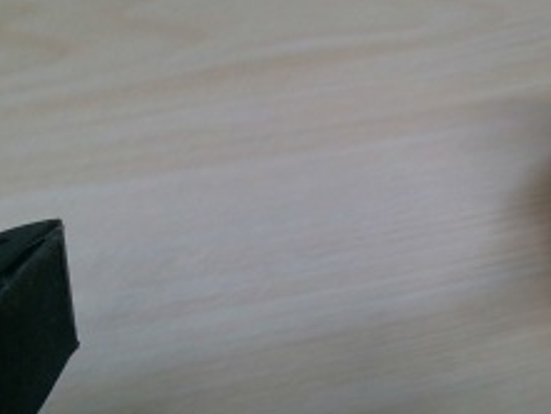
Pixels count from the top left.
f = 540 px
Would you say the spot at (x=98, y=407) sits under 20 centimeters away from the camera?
yes
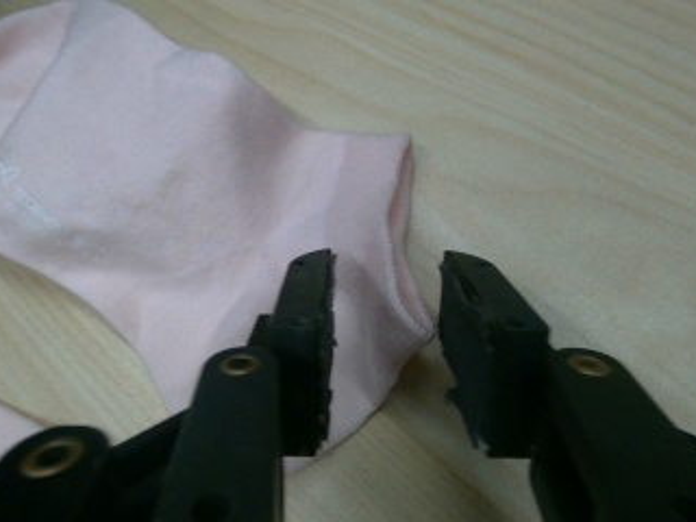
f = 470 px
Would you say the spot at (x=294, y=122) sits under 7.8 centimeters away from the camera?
no
